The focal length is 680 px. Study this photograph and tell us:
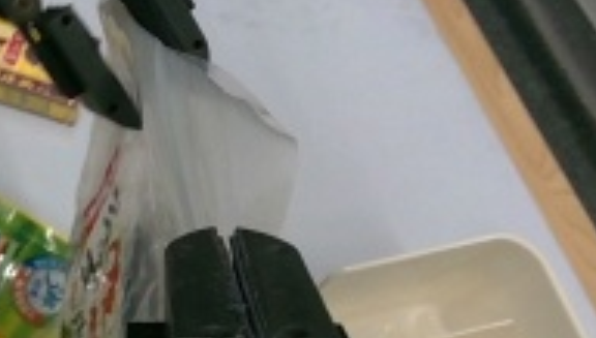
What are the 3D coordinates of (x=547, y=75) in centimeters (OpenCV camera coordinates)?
(52.4, -19.4, 161.9)

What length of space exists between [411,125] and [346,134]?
5.6cm

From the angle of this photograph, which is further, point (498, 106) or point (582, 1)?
point (582, 1)

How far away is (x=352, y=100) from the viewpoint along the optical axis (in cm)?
52.6

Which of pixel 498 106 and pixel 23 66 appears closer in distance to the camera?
pixel 23 66

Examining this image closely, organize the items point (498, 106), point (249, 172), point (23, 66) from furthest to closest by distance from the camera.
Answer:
1. point (498, 106)
2. point (23, 66)
3. point (249, 172)

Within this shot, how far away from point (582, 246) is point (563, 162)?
1001 millimetres

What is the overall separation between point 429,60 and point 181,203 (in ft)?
1.54

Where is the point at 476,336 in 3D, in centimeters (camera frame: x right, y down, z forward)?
(10.0, 9.8, 40.6)

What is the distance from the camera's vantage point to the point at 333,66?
53.8 cm

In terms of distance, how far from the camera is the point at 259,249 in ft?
0.33

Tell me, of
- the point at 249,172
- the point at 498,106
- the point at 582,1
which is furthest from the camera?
the point at 582,1

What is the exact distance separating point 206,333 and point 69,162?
365mm

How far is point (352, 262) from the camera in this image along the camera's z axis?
0.45 metres

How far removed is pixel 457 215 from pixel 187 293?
0.44m

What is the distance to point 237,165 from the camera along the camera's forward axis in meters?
0.12

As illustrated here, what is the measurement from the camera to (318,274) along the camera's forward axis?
438 mm

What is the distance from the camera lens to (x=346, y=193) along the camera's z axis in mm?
481

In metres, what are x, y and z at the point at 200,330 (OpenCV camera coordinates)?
(-0.011, 0.019, 0.077)

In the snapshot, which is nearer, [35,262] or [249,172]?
[249,172]

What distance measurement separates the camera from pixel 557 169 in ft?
1.92

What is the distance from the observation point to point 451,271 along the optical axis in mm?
399

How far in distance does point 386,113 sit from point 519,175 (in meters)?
0.11
